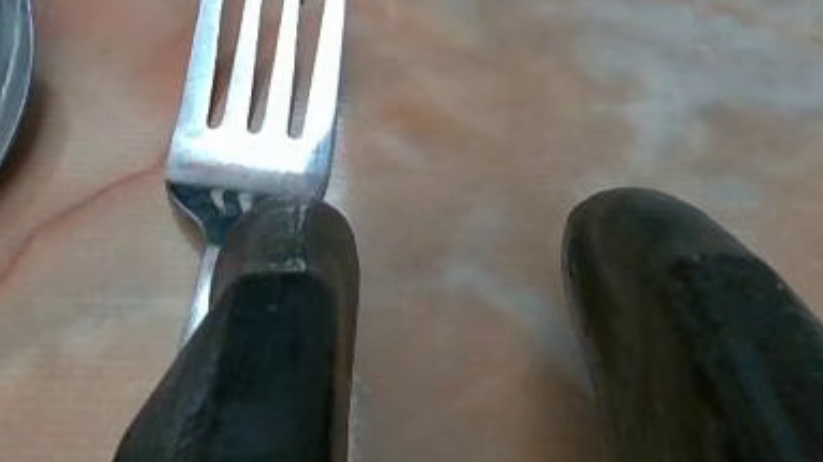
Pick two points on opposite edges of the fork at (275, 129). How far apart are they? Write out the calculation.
Real size ≈ 2.3 cm
Endpoints: (178, 113), (333, 139)
Apparent size = √((333 - 178)² + (139 - 113)²) = 157 px
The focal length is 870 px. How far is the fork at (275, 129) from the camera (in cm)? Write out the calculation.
Distance from the camera = focal length · real size / apparent size = 870 · 2.3 / 157 = 12.7 cm
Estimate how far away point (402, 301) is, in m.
0.12
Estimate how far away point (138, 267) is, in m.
0.12
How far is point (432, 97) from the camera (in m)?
0.14
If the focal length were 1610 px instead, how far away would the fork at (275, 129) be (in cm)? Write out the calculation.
Distance from the camera = focal length · real size / apparent size = 1610 · 2.3 / 157 = 23.6 cm
